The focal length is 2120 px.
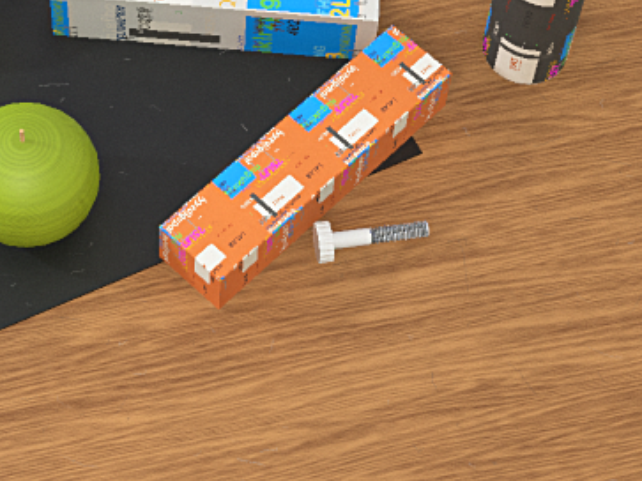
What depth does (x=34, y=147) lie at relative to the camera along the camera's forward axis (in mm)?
1170

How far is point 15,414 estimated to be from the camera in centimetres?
117.8

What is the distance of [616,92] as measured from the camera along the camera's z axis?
1302mm

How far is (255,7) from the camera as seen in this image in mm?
1259

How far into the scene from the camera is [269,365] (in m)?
1.201

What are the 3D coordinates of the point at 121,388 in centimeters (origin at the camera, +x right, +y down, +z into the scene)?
(-11.2, 8.3, 118.9)

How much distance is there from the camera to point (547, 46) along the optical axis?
1261 mm

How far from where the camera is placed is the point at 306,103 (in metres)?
1.238

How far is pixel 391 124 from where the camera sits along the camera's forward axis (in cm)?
123.5

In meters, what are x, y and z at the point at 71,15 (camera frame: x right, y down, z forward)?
(-0.150, -0.135, 1.274)

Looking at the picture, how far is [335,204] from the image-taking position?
4.098 feet

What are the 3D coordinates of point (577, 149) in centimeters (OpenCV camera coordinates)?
(15.5, -5.5, 128.1)
